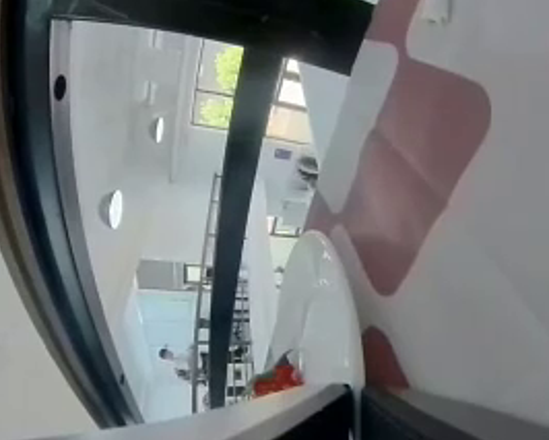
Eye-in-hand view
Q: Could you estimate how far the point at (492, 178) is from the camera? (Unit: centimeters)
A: 7.0 centimeters
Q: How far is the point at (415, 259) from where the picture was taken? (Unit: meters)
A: 0.101 meters
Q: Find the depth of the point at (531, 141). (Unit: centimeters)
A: 5.8 centimeters
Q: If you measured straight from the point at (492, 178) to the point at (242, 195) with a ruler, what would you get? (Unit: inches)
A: 11.0 inches
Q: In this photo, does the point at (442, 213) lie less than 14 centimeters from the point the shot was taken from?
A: yes
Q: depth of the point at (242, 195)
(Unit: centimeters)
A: 33.3 centimeters
